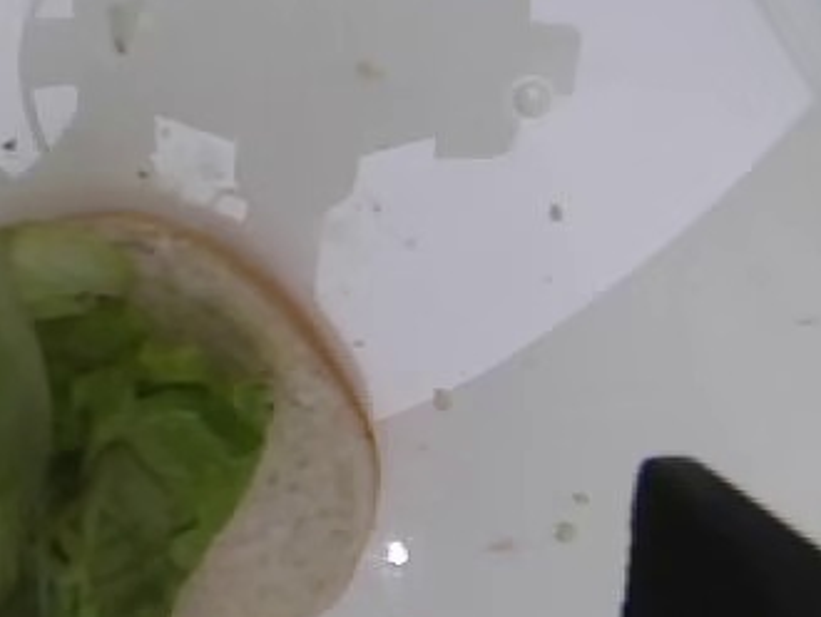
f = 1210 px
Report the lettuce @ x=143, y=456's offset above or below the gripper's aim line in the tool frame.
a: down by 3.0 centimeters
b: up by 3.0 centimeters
a
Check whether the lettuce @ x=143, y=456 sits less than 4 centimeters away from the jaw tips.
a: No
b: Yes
a
